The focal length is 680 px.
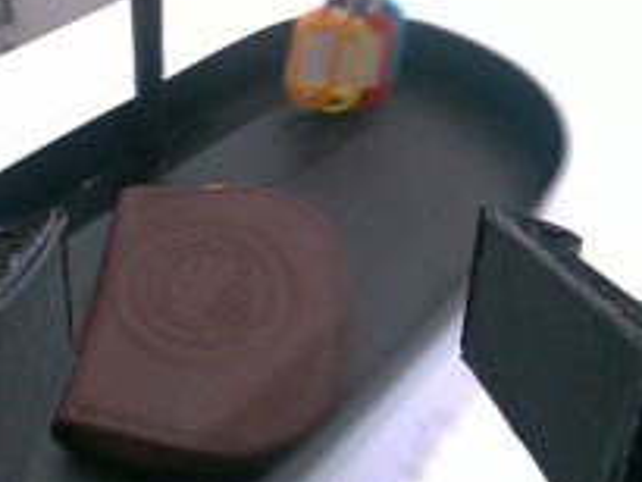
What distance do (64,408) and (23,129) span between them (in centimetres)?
18.9

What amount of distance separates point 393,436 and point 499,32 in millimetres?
268

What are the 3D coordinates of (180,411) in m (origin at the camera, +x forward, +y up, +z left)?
(0.190, -0.049, 0.041)

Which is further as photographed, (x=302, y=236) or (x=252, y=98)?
(x=252, y=98)

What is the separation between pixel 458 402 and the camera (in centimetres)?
23.9

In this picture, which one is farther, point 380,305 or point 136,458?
point 380,305

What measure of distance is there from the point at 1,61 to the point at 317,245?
0.799 ft

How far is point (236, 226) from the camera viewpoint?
0.241 metres

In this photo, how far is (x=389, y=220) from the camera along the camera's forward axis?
0.291 m

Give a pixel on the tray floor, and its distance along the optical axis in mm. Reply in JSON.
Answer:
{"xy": [468, 142], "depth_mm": 330}

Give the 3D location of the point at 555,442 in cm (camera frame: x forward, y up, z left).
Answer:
(9.2, -2.6, -2.9)

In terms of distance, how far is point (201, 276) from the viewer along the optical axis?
224mm

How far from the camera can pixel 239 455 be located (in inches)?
7.31

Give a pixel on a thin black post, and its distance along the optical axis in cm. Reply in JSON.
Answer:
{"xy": [145, 1], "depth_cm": 23.7}

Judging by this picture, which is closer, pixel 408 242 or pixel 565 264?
pixel 565 264

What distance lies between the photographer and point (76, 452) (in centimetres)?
19.9

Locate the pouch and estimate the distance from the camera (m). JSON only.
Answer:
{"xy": [211, 311], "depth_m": 0.215}

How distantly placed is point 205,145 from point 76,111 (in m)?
0.083

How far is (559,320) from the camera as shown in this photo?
0.300 feet

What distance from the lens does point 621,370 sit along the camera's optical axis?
8.0 cm
